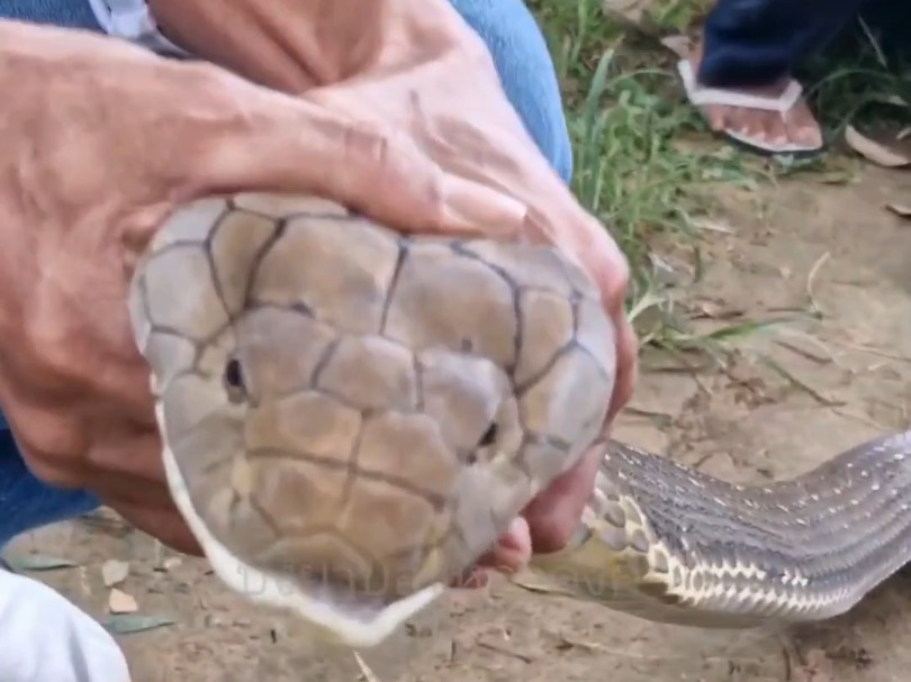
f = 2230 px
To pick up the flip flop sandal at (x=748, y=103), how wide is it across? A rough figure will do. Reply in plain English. I'd say 11 cm.
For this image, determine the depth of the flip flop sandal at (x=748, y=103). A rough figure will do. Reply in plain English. I'd estimate 281 cm.
